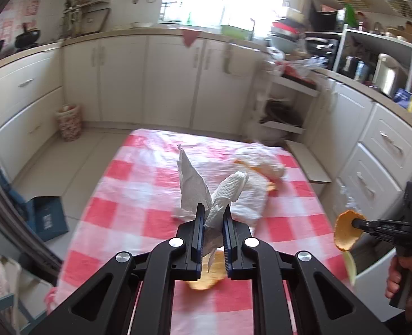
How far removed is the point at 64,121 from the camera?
2.987ft

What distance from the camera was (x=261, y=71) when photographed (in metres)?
0.919

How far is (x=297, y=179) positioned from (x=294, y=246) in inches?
8.27

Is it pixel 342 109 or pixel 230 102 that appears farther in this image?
pixel 230 102

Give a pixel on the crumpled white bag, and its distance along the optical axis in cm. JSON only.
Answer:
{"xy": [257, 156], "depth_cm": 38.7}

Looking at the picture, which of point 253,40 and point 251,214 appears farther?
point 253,40

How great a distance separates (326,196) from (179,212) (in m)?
0.859

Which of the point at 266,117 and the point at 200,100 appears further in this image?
the point at 200,100

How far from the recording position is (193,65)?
3.133 feet

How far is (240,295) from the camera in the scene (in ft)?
0.618

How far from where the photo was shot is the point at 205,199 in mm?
123

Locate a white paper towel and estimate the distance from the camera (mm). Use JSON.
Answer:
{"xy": [195, 190], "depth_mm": 122}

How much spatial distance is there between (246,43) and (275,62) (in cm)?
21.9

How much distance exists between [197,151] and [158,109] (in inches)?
33.58

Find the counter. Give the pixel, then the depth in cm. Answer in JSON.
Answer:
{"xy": [169, 32], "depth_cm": 80.5}

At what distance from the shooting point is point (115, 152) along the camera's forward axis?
3.375ft

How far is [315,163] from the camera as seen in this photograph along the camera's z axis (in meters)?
0.844

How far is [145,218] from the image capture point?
266 millimetres

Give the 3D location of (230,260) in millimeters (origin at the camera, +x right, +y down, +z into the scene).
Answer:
(10, 40, 67)

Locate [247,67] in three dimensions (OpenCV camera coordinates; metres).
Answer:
(0.241, -0.581, 0.871)
